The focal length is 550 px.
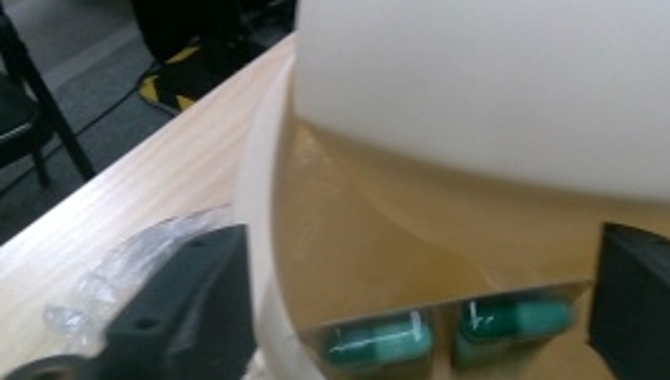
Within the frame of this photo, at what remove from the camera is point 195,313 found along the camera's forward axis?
7.4cm

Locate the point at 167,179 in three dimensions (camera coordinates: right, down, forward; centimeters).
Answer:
(-10.4, -0.6, 35.0)

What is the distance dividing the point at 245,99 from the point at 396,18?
0.325 meters

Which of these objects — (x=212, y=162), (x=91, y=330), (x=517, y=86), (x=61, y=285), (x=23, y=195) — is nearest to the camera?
(x=517, y=86)

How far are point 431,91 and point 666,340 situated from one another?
0.052m

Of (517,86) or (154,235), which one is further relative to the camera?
(154,235)

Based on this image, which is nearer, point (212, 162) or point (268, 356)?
point (268, 356)

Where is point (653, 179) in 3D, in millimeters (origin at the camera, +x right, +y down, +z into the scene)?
(52, -2, 86)

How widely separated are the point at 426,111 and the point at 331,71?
0.064 feet

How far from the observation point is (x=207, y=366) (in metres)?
0.075

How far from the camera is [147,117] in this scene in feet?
4.908

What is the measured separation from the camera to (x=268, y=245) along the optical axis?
0.104 m

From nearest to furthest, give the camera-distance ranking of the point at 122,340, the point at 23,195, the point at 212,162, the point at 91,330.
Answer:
the point at 122,340 < the point at 91,330 < the point at 212,162 < the point at 23,195

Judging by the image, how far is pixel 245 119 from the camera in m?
0.391

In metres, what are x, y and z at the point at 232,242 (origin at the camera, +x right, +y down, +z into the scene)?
(-0.017, 0.009, 0.092)

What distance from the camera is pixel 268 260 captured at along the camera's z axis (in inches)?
3.95

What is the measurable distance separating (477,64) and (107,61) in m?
1.781

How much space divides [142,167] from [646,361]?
1.090 feet

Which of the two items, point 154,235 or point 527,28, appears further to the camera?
point 154,235

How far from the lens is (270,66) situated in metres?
0.436

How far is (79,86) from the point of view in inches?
63.21

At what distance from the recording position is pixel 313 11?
0.101m

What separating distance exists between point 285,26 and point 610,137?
64.42 inches
